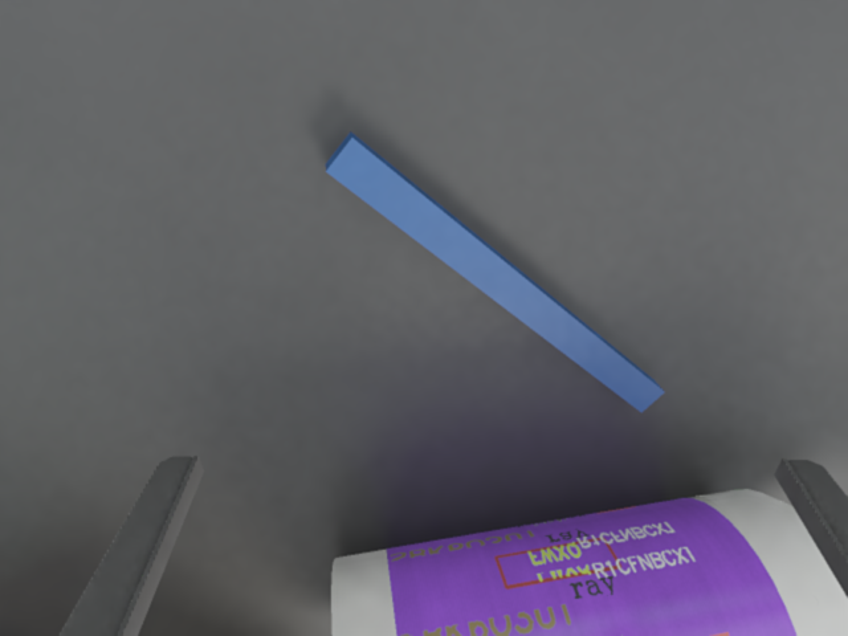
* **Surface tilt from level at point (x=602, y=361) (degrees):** 0
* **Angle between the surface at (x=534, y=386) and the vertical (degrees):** 90
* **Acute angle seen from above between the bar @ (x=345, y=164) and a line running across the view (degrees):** 41
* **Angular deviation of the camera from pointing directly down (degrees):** 31
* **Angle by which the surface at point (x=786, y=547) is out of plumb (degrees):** 5
